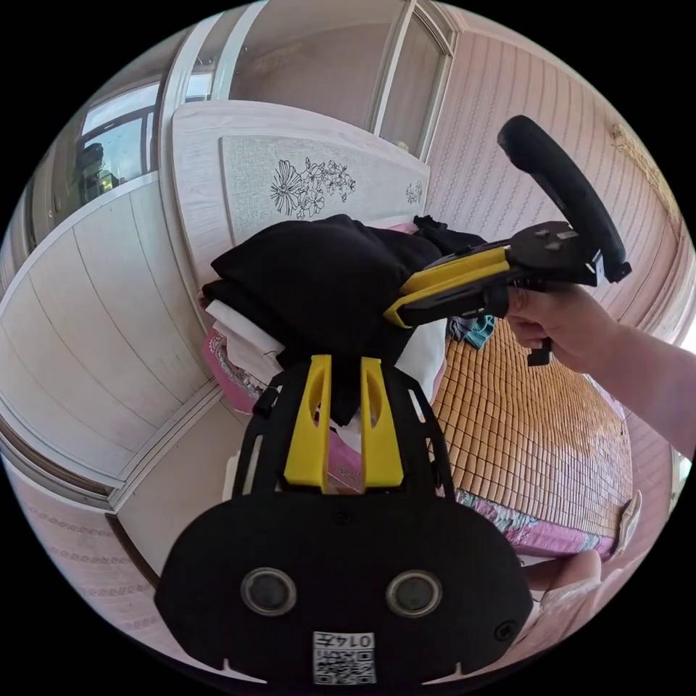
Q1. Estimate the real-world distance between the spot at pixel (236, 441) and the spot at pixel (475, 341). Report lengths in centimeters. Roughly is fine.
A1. I'd say 93 centimeters.

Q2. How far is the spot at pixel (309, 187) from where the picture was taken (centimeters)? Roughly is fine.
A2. Maybe 46 centimeters.

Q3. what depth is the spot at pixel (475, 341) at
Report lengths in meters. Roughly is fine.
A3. Estimated at 0.54 meters.

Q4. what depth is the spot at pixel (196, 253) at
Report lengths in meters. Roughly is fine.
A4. That's 0.31 meters.

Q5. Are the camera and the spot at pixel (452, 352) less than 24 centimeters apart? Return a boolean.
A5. False

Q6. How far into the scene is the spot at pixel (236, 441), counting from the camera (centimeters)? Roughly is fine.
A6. Estimated at 70 centimeters.

